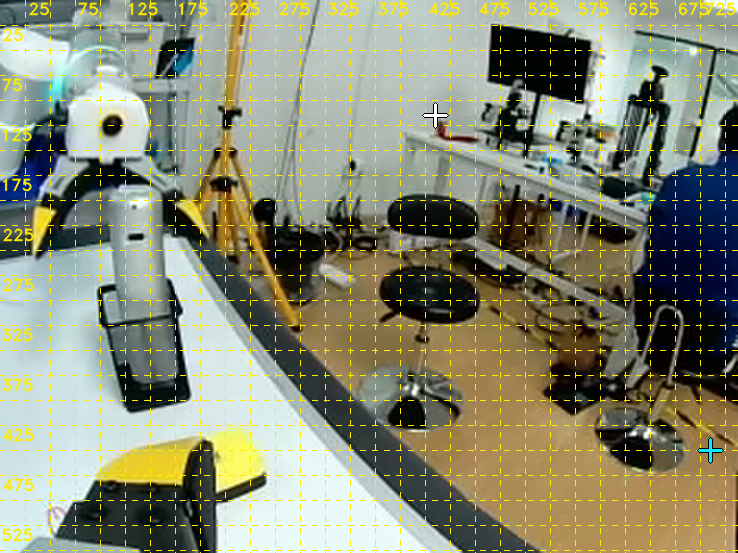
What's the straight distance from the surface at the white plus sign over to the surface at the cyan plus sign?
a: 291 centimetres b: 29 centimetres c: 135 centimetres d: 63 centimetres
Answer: a
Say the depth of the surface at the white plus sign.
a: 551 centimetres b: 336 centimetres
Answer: b
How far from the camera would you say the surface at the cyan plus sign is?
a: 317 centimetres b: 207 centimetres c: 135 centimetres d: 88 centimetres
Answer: c
